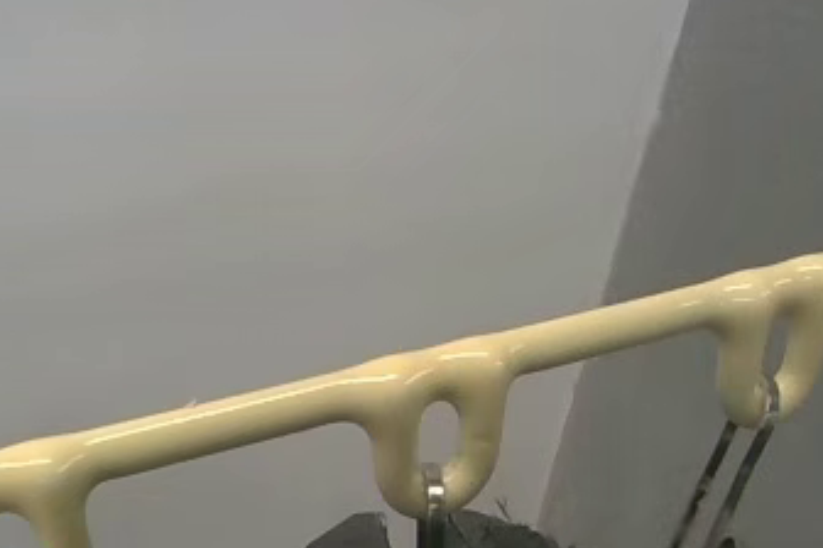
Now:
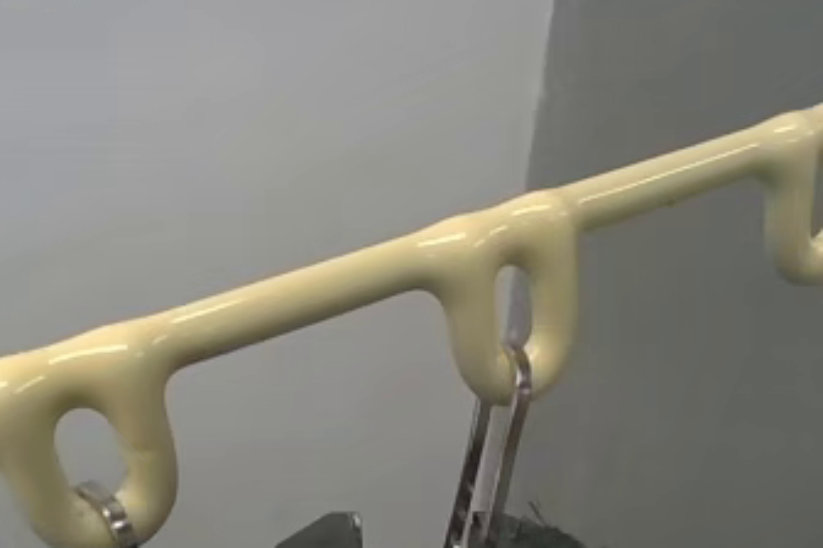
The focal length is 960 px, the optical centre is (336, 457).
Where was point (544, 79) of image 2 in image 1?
[659, 102]
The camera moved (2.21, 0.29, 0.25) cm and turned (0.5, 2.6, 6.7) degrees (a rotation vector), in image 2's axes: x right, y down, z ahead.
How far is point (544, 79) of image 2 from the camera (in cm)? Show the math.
In image 1: (659, 102)
Lens distortion: small
With the camera's turn undone = (659, 102) rotated by (-0.5, -2.6, -6.7) degrees = (568, 84)
Disparity in x = 568 - 544 = 24 px
Pixels from centre = 568 - 336 = 232 px
Depth = (focal length · move right - pixels from centre · move ahead) / disparity = (960 · 2.21 - 232 · 0.25) / 24 = (2121.6 - 58) / 24 = 2063.6 / 24 = 86.0 cm
